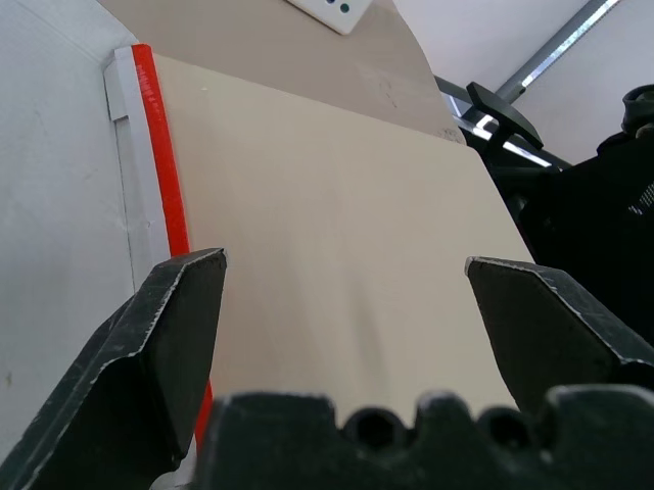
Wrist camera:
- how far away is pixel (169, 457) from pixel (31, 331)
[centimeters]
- Close to 5.7 cm.
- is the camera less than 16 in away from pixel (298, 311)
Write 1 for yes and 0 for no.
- 1
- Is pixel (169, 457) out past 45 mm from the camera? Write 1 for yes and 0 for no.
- 1
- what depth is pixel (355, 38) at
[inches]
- The depth is 14.4 in.
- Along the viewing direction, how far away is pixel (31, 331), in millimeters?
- The depth is 98 mm.
